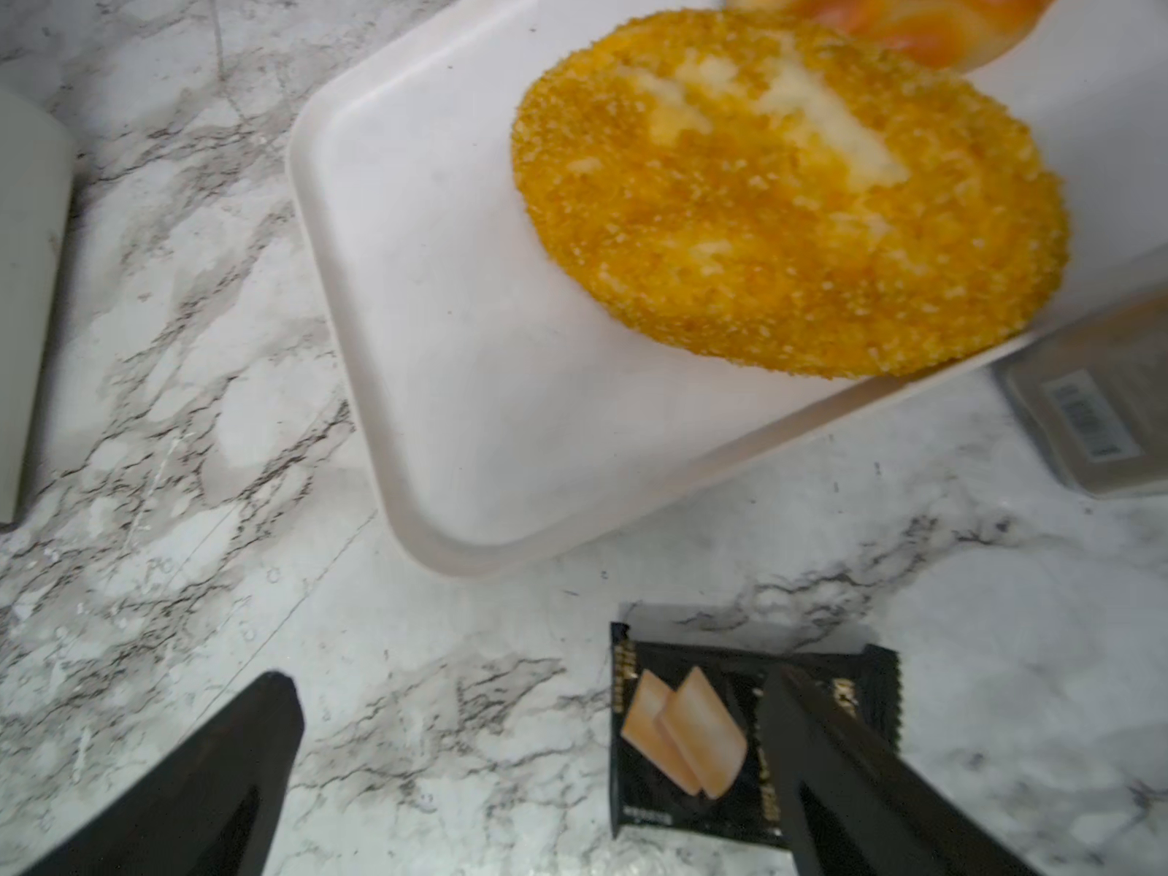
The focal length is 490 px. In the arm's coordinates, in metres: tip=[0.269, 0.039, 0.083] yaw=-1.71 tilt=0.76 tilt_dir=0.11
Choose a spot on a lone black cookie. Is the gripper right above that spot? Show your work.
Lone black cookie: at (695, 728)
Spot straight below the gripper: (581, 646)
Gap right in the picture ≈ 0.035 m
Gap up in the picture ≈ -0.016 m
Picture right, in the arm's axes = (cos(yaw), sin(yaw)) = (cos(-1.71), sin(-1.71)) = (-0.139, -0.990)
Picture up, in the arm's axes = (-sin(yaw), cos(yaw)) = (0.990, -0.139)
Move = gap right × picture right + gap up × picture up = 0.035 × (-0.139, -0.990) + (-0.016) × (0.990, -0.139) = (-0.021, -0.032) m
Target = tip + move = (0.269, 0.039) + (-0.021, -0.032) = (0.248, 0.007) m
Length of the move = √((-0.021)² + (-0.032)²) = 0.038 m
Lined up (within 0.02 m)? 0.038 ≥ 0.02, so no
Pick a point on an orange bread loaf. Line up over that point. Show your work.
Orange bread loaf: at (786, 198)
Spot straight below the gripper: (581, 646)
Gap right in the picture ≈ 0.061 m
Gap up in the picture ≈ 0.105 m
Picture right, in the arm's axes = (cos(yaw), sin(yaw)) = (cos(-1.71), sin(-1.71)) = (-0.139, -0.990)
Picture up, in the arm's axes = (-sin(yaw), cos(yaw)) = (0.990, -0.139)
Move = gap right × picture right + gap up × picture up = 0.061 × (-0.139, -0.990) + 0.105 × (0.990, -0.139) = (0.095, -0.075) m
Target = tip + move = (0.269, 0.039) + (0.095, -0.075) = (0.364, -0.036) m
Length of the move = √(0.095² + (-0.075)²) = 0.121 m
Lined up before the move (within 0.02 m)? 0.121 ≥ 0.02, so no
